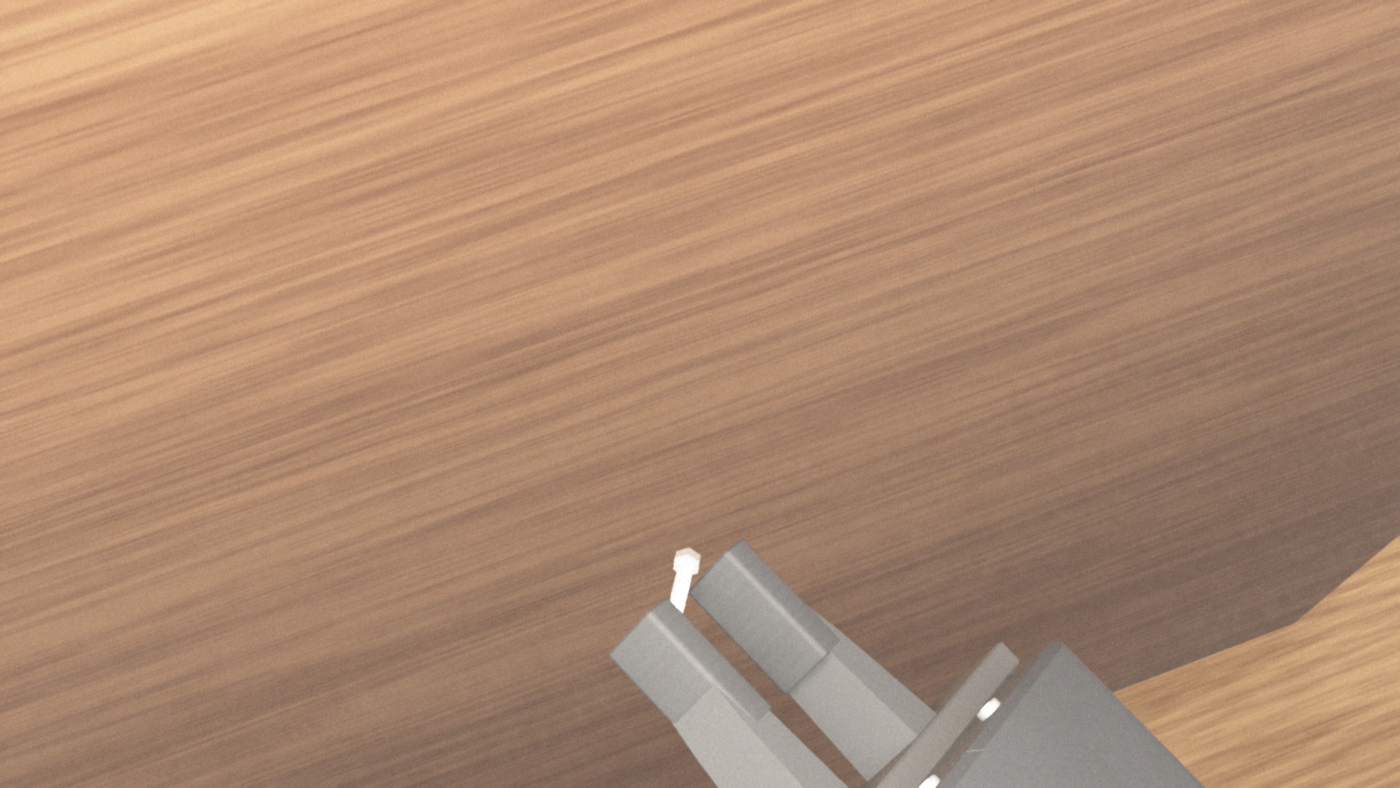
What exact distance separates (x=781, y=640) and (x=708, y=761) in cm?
3.6

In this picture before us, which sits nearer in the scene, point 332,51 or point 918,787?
point 332,51

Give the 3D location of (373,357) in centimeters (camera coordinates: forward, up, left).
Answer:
(45.5, 0.8, 7.2)

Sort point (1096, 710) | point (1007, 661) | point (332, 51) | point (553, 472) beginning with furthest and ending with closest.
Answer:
point (553, 472) → point (1007, 661) → point (1096, 710) → point (332, 51)

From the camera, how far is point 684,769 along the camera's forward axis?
3.654 feet

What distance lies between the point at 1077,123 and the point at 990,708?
6.34 inches

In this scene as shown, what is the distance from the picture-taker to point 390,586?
2.017ft

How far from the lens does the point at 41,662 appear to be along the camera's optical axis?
561 mm

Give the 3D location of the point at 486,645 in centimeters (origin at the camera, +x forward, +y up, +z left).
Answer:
(71.9, -8.8, 7.4)

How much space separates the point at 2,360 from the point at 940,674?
2.650 feet

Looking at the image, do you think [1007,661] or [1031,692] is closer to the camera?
[1031,692]

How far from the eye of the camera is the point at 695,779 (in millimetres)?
1159

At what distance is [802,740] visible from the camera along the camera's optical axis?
3.845 ft

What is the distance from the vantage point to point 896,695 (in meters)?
0.394

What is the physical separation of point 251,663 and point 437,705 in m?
0.148

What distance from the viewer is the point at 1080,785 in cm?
37.1

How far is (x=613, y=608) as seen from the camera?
29.03 inches

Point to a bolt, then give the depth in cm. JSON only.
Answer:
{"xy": [685, 571], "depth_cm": 39.1}
